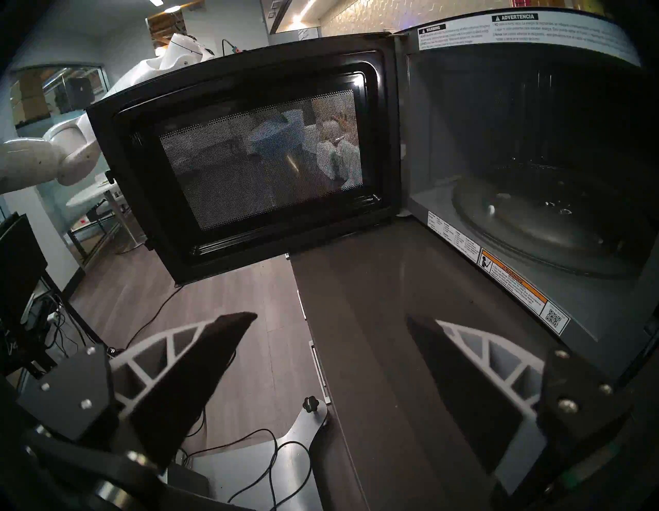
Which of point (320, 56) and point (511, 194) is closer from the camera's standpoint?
point (320, 56)

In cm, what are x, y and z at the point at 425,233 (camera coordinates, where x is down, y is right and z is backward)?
(-2.7, 16.7, -41.8)

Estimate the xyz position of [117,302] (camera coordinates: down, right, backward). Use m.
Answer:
(0.443, -1.721, -1.826)

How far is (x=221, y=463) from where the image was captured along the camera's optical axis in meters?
0.79

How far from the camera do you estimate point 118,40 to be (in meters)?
2.74

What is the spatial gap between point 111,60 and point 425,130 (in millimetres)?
5076

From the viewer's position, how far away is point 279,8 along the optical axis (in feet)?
3.14

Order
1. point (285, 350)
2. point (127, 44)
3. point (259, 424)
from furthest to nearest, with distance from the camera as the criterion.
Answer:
point (127, 44) > point (285, 350) > point (259, 424)

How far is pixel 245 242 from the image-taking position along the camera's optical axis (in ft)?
1.33

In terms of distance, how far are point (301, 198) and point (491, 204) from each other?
302 millimetres

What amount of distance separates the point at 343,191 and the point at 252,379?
43.02 inches

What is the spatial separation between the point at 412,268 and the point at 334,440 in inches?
34.55

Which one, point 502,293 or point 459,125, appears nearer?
point 502,293

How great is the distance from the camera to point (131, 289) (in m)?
1.94

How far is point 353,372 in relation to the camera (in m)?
0.25

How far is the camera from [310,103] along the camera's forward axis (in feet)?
1.09

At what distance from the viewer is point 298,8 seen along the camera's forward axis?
1.06 metres

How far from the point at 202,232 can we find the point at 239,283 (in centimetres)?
147.5

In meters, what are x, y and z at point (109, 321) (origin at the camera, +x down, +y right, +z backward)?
(0.552, -1.655, -1.648)

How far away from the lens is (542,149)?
1.485 feet

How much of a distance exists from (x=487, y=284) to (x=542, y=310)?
7.7 cm

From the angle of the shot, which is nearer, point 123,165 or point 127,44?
point 123,165

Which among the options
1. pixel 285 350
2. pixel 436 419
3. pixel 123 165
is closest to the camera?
pixel 436 419
